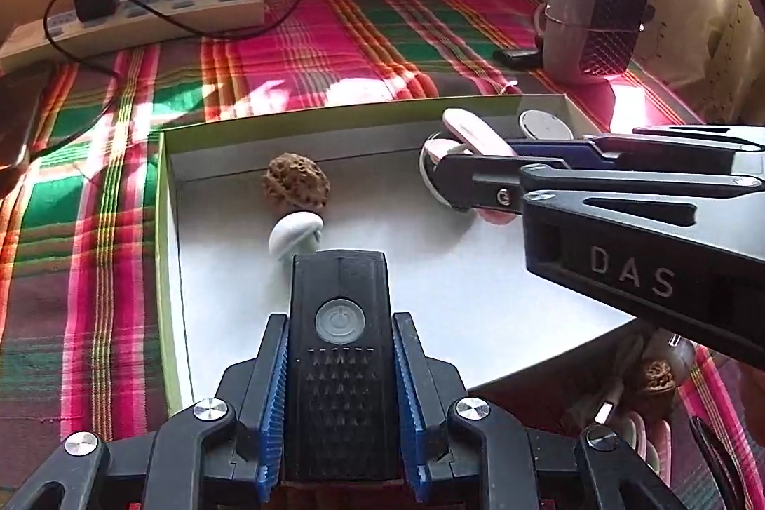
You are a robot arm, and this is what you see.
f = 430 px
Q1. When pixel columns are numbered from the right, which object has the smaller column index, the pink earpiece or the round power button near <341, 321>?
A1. The pink earpiece.

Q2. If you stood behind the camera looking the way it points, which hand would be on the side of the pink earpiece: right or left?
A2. Right.

